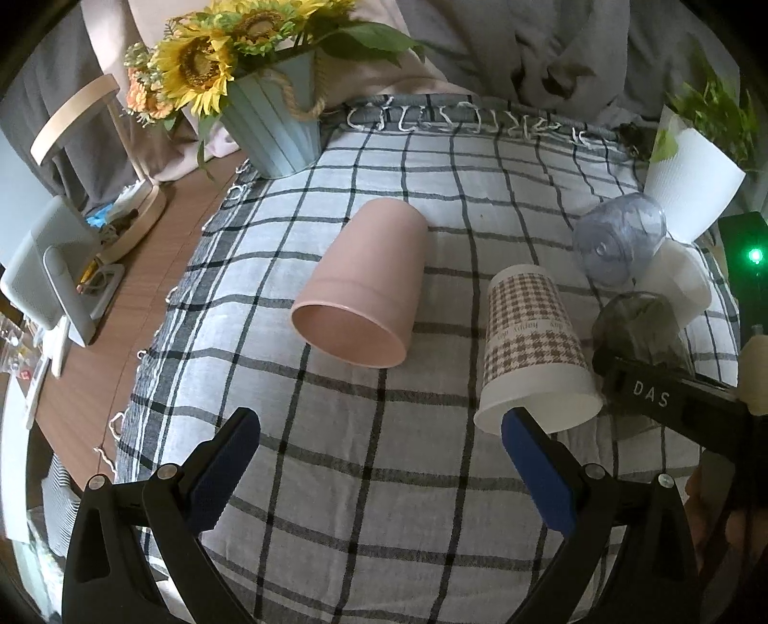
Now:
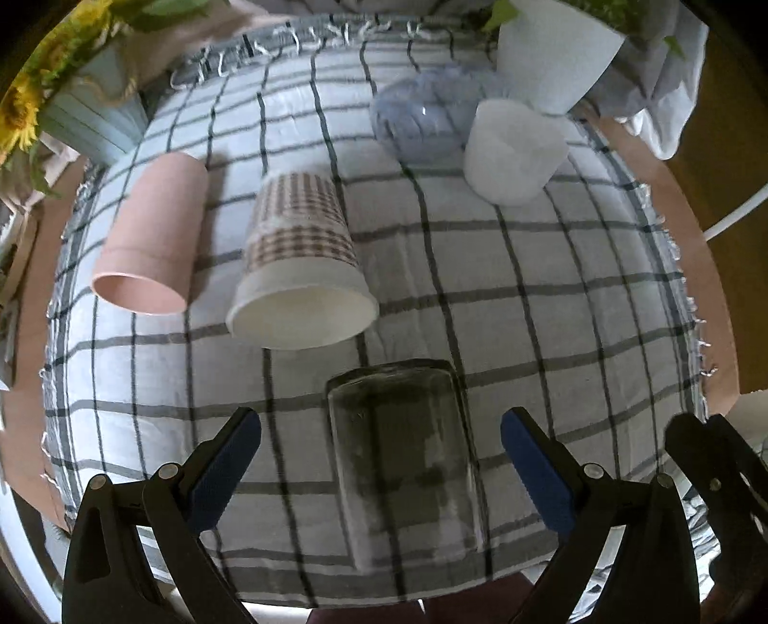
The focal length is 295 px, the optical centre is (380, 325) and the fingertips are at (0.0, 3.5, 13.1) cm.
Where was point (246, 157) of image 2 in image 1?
[451, 229]
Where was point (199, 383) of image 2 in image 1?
[385, 444]
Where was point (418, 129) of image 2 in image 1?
[619, 255]
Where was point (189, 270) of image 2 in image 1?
[410, 331]
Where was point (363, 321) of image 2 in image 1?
[572, 424]
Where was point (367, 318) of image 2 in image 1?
[578, 422]
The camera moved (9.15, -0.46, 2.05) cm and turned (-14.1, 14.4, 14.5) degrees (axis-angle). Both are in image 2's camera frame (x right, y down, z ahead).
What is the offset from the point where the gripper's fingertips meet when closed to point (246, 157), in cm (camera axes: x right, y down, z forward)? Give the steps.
In image 1: (451, 229)
Lens distortion: too large to triangulate
Estimated depth: about 21.2 cm
Right of the camera: about -12.0 cm
Down from the camera: about -15.0 cm
From the fingertips = (right, down, depth) - fingertips = (-12.0, -15.0, 21.2) - (0.0, 3.5, 13.1) = (-12.0, -18.5, 8.1) cm
Between the fingers? no
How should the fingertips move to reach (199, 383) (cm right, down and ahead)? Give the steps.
In image 1: (385, 444)
Lens distortion: too large to triangulate
Estimated depth: about 16.7 cm
Right of the camera: about -12.1 cm
Down from the camera: about 3.8 cm
From the fingertips = (right, down, depth) - fingertips = (-12.1, 3.8, 16.7) - (0.0, 3.5, 13.1) = (-12.1, 0.3, 3.6) cm
Between the fingers? no
